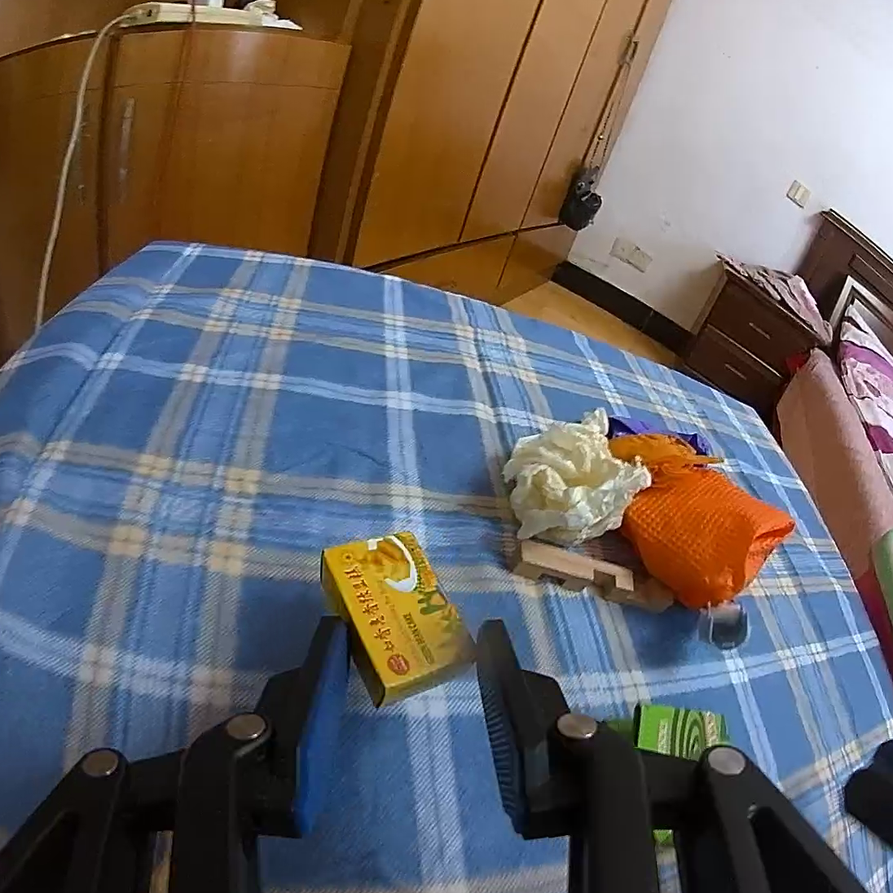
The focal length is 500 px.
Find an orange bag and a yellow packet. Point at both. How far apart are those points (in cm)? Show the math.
Orange bag: pixel (698, 533), depth ≈ 18.2 cm
Yellow packet: pixel (381, 584), depth ≈ 12.3 cm
Difference in the image plane ≈ 12.4 cm
Depth difference = 18.2 − 12.3 = 5.9 cm
Straight-line distance = √(difference in the image plane² + depth difference²) = √(12.4² + 5.9²) = 13.7 cm
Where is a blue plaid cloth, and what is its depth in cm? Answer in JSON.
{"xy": [96, 566], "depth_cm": 14.5}
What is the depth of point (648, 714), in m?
0.143
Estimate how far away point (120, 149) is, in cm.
43.4
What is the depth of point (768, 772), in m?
0.155
